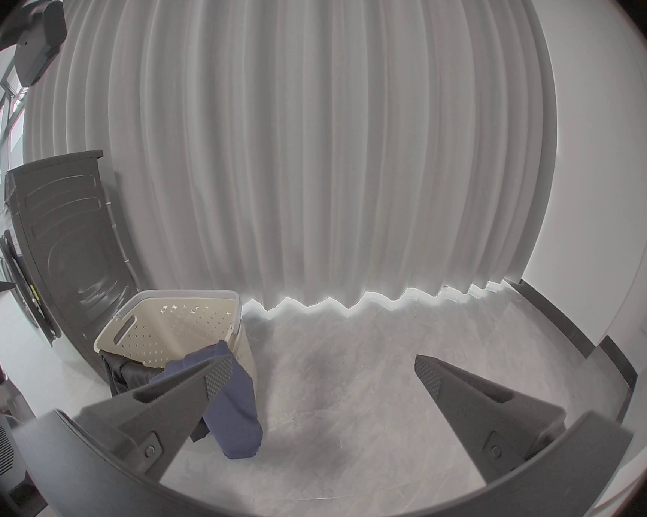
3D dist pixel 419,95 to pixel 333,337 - 104.0 centimeters
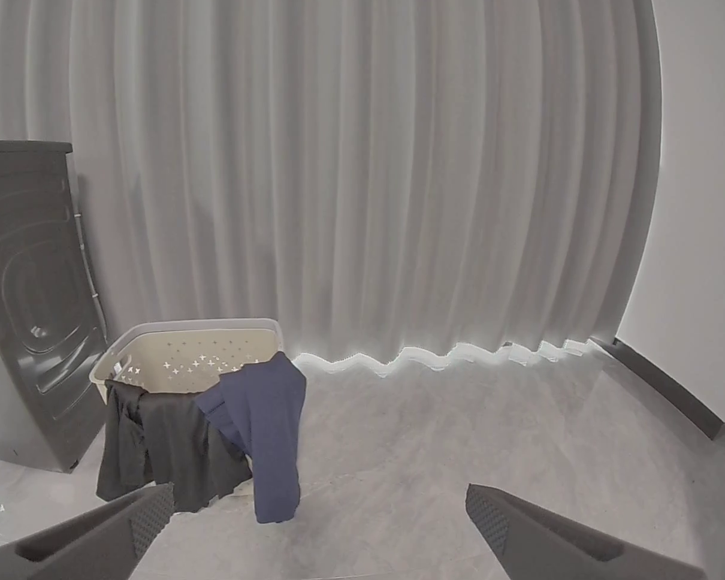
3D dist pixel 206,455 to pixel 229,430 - 7.9 centimeters
